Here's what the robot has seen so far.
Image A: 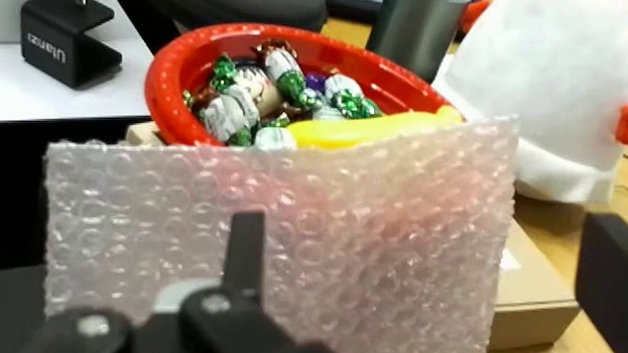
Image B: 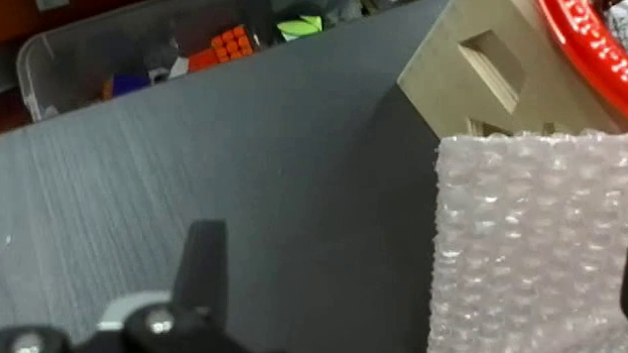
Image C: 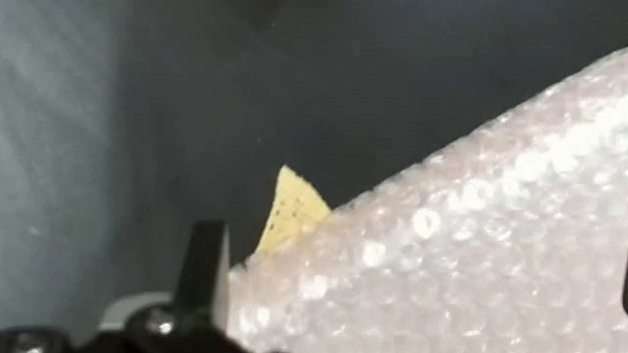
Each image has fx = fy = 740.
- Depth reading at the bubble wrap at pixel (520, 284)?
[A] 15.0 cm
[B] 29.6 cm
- [B]
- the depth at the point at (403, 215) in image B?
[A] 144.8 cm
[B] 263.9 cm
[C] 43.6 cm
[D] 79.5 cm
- [C]
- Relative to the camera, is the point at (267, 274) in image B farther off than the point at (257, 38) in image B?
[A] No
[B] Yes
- [A]
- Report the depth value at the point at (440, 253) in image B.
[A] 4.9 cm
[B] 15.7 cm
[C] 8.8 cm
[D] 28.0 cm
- [D]
